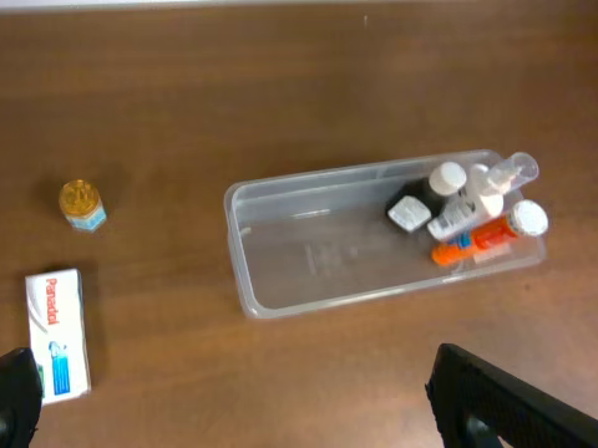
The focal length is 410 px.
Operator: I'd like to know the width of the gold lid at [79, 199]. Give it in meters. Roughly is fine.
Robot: approximately 0.04 m
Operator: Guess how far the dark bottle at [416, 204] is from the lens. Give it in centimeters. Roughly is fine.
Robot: approximately 45 cm
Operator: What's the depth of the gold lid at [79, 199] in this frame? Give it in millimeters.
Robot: approximately 419 mm
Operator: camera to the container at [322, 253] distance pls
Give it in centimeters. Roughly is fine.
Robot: approximately 49 cm
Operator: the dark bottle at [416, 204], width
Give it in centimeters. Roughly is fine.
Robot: approximately 4 cm
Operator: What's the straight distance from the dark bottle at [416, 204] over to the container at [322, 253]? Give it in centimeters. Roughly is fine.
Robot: approximately 12 cm
